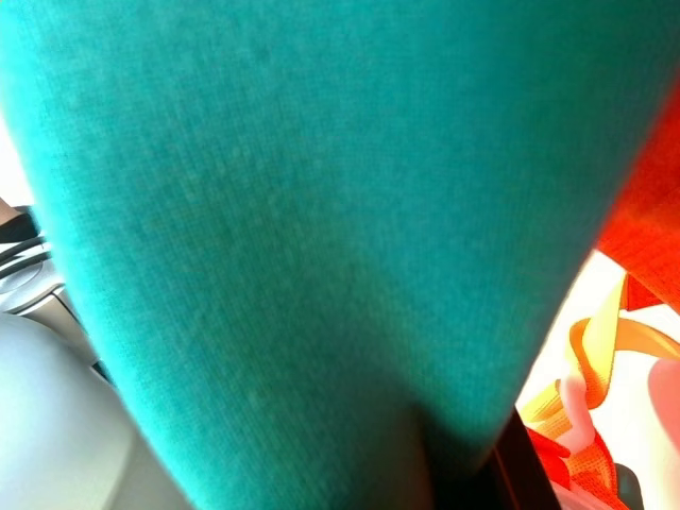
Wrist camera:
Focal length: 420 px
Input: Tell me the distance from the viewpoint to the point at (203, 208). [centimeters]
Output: approximately 5.2 centimeters
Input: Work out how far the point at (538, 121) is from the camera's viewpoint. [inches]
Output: approximately 2.1 inches
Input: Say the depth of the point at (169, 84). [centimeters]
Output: approximately 5.0 centimeters
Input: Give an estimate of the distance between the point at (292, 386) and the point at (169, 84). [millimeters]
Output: approximately 40 millimeters
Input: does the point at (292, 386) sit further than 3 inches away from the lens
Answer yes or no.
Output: no
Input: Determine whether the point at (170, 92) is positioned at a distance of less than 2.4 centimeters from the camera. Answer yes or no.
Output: no
